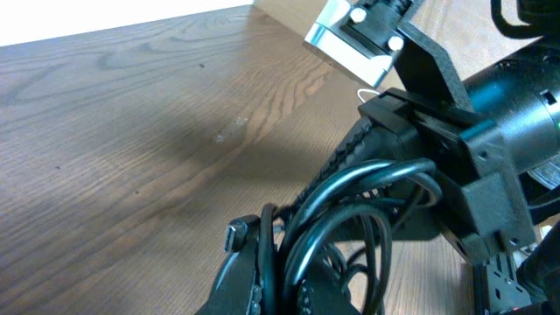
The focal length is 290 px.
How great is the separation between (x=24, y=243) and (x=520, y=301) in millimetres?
566

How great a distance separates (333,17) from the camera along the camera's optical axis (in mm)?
120

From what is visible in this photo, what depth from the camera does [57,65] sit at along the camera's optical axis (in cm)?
40.4

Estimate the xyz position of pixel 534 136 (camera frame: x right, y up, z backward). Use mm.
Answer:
(108, 9, -121)

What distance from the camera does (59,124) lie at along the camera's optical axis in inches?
13.35

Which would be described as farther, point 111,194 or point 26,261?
point 111,194

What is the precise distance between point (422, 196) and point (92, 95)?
43.1cm

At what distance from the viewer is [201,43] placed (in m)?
0.60

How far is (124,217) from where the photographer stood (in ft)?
0.97

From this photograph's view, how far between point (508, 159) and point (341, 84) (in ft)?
2.14

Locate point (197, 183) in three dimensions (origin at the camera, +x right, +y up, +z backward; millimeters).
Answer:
(-107, -33, -357)

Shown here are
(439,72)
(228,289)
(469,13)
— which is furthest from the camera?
(469,13)

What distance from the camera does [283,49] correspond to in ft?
2.40

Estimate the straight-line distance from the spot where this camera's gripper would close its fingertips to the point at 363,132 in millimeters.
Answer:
80

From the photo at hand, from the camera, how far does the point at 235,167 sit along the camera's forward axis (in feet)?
1.31

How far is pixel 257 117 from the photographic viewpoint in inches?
19.47

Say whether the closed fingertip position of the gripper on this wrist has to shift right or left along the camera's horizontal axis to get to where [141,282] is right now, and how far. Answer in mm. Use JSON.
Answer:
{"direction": "left", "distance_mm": 130}

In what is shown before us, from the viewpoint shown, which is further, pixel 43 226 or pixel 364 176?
pixel 43 226

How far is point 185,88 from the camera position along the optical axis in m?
0.47

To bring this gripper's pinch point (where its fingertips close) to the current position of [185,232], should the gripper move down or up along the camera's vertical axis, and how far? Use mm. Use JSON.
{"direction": "down", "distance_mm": 48}

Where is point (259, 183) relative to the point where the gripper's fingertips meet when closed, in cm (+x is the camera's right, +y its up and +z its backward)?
(-3.1, -0.2, -30.0)

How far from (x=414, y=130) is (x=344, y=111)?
0.51 m

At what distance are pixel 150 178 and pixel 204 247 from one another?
0.353 ft

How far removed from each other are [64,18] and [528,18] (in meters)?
0.57

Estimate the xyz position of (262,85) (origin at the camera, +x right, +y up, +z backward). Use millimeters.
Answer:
(-41, 146, -575)

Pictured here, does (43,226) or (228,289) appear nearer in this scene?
(228,289)

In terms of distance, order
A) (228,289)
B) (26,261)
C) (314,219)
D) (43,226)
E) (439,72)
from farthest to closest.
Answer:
(43,226) → (26,261) → (439,72) → (314,219) → (228,289)
